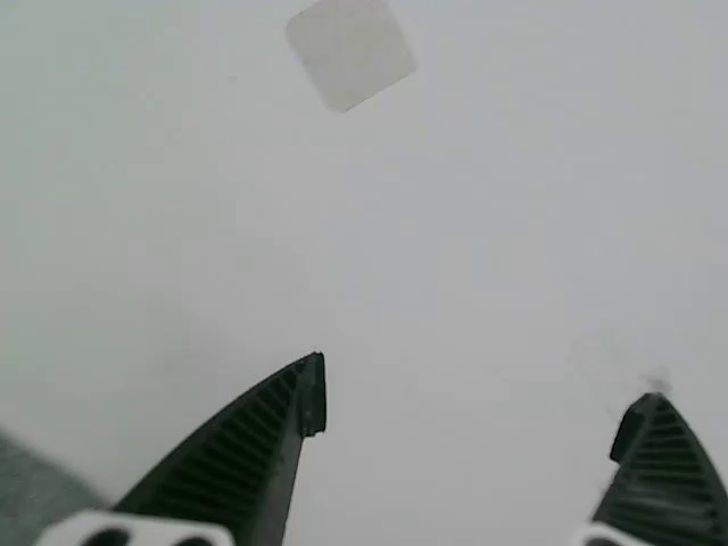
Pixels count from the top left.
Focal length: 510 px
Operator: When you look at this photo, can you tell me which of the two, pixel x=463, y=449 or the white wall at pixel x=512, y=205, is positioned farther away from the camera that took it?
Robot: pixel x=463, y=449
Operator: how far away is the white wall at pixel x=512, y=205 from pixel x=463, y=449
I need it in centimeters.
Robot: 19.7 centimeters
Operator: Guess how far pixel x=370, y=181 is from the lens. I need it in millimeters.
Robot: 318 millimeters
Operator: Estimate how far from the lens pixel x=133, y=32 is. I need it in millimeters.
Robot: 275 millimeters
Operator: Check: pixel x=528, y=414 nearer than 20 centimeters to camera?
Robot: no
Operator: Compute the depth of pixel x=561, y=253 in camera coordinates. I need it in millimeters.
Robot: 348 millimeters
